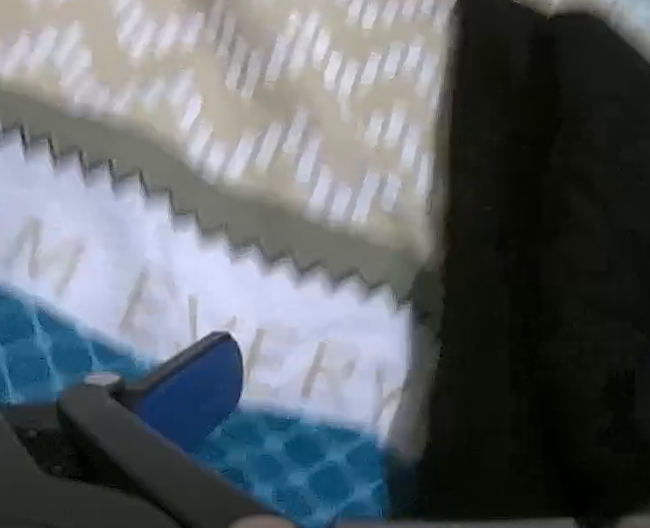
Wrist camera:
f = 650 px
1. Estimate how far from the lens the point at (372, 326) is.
Roughly 18.4 centimeters.
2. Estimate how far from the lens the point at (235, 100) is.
Roughly 20.4 centimeters.
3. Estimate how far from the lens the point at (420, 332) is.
Roughly 18.8 centimeters.
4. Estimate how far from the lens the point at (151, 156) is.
Roughly 18.4 centimeters.
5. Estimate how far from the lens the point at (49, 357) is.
Roughly 14.6 centimeters.
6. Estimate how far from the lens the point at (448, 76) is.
Roughly 24.0 centimeters.
